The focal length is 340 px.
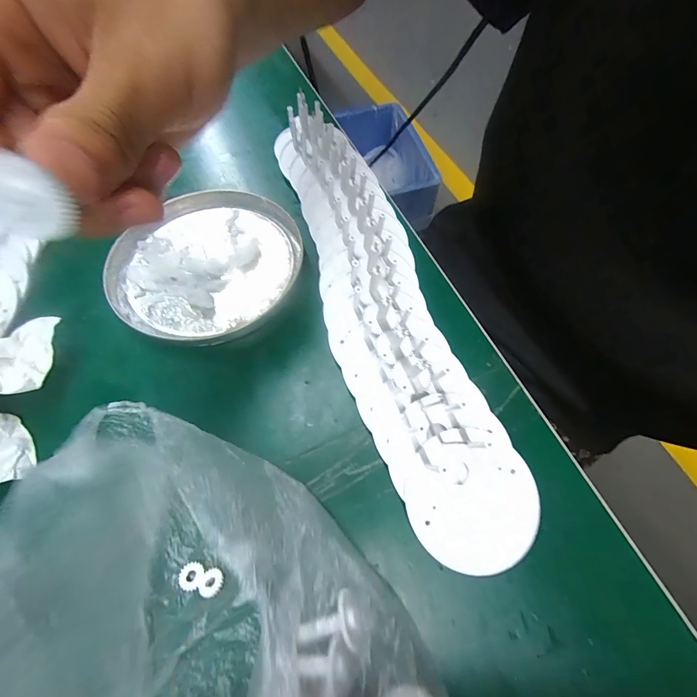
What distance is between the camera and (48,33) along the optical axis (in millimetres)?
92

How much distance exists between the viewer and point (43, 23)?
9.1cm

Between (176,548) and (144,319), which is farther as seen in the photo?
(144,319)

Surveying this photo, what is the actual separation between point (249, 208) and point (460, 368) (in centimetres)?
19.7

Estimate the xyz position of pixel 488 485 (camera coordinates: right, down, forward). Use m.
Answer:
(0.068, 0.066, 0.162)

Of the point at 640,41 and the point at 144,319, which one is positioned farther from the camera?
the point at 640,41

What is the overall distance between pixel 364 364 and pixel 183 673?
15.3 centimetres

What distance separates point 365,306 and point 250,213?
0.430ft

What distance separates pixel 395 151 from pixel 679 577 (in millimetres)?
1297

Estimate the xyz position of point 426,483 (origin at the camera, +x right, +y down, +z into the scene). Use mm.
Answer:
(37, 65, 161)

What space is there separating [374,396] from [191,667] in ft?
0.449

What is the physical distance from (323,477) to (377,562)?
0.045 metres

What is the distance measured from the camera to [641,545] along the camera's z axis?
14.26 inches

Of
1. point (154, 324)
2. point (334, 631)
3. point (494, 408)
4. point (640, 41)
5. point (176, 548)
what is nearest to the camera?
point (334, 631)

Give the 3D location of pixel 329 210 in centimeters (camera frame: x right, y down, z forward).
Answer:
(-1.4, -10.0, 24.4)

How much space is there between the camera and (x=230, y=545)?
12.9 centimetres

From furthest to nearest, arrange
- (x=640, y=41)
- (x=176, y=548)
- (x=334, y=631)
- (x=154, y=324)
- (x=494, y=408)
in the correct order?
(x=640, y=41) → (x=154, y=324) → (x=494, y=408) → (x=176, y=548) → (x=334, y=631)

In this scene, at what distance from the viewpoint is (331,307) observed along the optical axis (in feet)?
0.676

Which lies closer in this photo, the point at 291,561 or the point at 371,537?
the point at 291,561

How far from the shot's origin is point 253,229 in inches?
9.94

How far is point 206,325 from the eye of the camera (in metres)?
0.213

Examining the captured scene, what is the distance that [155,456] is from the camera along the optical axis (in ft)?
0.466

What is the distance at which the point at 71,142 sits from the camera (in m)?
0.089
